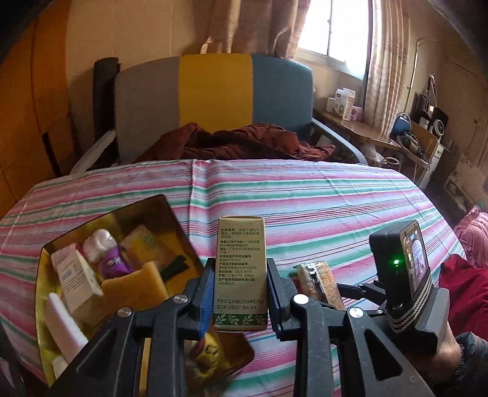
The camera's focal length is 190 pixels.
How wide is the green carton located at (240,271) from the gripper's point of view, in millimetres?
29 mm.

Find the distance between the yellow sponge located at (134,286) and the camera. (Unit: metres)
0.171 m.

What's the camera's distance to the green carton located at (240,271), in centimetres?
10.4 cm.

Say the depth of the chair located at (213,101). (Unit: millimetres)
822 mm.

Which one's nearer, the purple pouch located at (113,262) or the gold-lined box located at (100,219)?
The purple pouch.

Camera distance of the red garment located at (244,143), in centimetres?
58.2 cm.

